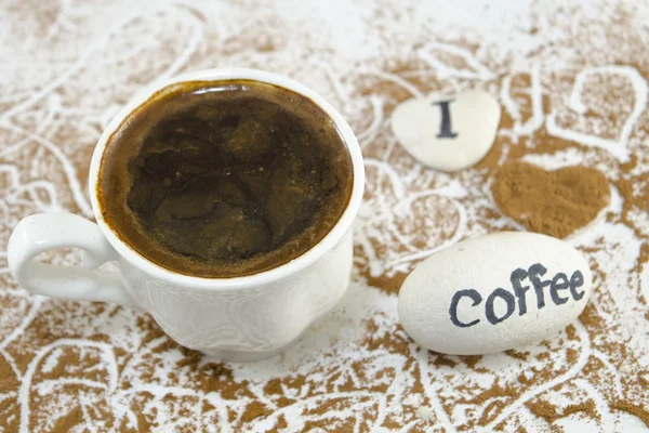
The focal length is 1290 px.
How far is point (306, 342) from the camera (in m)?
0.345
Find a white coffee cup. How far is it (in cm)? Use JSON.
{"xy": [189, 297], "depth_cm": 30.5}
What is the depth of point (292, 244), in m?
0.309
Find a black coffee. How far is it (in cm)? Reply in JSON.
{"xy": [224, 178], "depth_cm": 31.9}
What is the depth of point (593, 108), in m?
0.383
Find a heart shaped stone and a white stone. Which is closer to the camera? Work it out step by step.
Heart shaped stone: pixel (551, 196), depth ≈ 36.3 cm
White stone: pixel (494, 292), depth ≈ 31.9 cm
Comparison: 31.9 < 36.3
Answer: white stone
